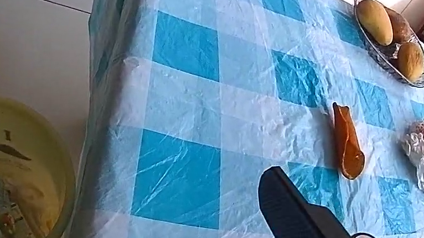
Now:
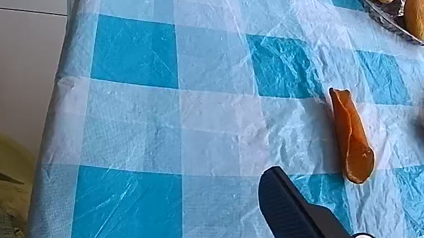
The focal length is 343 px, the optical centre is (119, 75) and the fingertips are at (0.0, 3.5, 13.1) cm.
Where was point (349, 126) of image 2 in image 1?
[347, 133]
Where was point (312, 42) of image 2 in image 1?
[321, 66]
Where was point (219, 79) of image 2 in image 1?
[250, 80]
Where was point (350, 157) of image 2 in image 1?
[345, 157]
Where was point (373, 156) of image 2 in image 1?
[363, 159]
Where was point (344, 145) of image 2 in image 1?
[341, 147]
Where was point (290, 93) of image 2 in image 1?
[302, 102]
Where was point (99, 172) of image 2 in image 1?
[159, 136]
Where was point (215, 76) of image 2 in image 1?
[246, 78]
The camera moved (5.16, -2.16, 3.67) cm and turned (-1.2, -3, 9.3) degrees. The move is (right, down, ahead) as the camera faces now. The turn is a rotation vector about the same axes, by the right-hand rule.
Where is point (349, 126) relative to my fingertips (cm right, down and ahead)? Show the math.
Match in image 1: (347, 133)
Lens distortion: too large to triangulate
Estimated depth ≈ 18.3 cm
Right of the camera ≈ 14.8 cm
Down from the camera ≈ 3.3 cm
From the fingertips = (right, down, depth) − fingertips = (14.8, 3.3, 18.3) − (0.0, 3.5, 13.1) = (14.8, -0.2, 5.2) cm
Between the fingers? no
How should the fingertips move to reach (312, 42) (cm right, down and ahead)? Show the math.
Match in image 1: (321, 66)
Lens distortion: too large to triangulate
Estimated depth ≈ 24.7 cm
Right of the camera ≈ 15.7 cm
Down from the camera ≈ -2.6 cm
From the fingertips = (right, down, depth) − fingertips = (15.7, -2.6, 24.7) − (0.0, 3.5, 13.1) = (15.7, -6.1, 11.6) cm
Between the fingers? no
